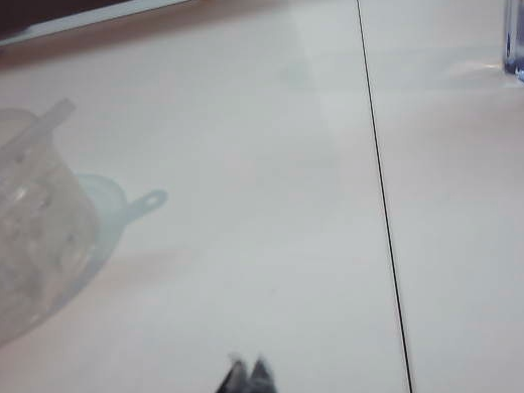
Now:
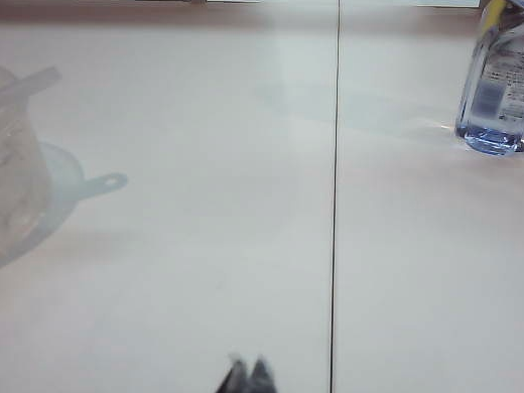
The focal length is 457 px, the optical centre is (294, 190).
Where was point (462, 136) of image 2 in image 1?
[512, 72]
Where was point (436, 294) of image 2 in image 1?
[513, 258]
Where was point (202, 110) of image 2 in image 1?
[228, 107]
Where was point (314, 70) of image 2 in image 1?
[337, 37]
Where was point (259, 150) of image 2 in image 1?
[292, 136]
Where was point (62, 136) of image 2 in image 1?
[101, 164]
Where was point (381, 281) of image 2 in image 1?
[446, 254]
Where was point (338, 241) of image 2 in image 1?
[391, 218]
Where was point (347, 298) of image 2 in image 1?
[411, 280]
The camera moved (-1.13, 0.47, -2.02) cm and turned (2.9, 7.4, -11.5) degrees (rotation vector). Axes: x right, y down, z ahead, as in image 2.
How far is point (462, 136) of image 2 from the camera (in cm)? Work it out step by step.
In image 1: (512, 72)
Lens distortion: small
Without the rotation = (512, 72) rotated by (-2.9, -7.4, 11.5) degrees = (457, 139)
Parallax in x = 457 − 462 = -5 px, too small to triangulate
Depth ≈ 37.3 cm
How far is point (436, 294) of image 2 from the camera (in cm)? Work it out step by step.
In image 1: (513, 258)
Lens distortion: small
Without the rotation = (513, 258) rotated by (-2.9, -7.4, 11.5) degrees = (427, 313)
Parallax in y = 313 − 294 = 19 px
Pixels from centre = 313 − 190 = 123 px
Depth = (focal length × move down − pixels from centre × move ahead) / parallax = (457 × 0.47 − 123 × (-2.02)) / 19 = (214.79 − (-248.46)) / 19 = 463.25 / 19 = 24.4 cm
